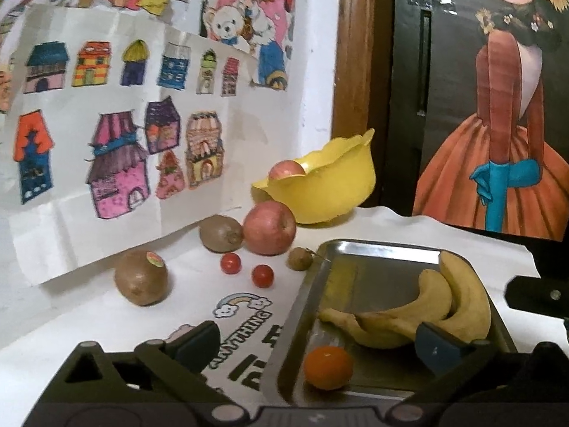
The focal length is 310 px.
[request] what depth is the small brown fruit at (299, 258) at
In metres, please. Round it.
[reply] 0.36 metres.
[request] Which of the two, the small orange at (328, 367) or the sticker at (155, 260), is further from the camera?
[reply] The sticker.
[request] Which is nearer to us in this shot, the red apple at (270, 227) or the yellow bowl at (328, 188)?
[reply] The red apple.
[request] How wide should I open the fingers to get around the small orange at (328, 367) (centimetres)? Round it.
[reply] 3 centimetres.
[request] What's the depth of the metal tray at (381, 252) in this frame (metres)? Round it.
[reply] 0.42 metres.
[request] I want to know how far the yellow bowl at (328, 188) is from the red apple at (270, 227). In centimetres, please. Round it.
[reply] 12 centimetres.
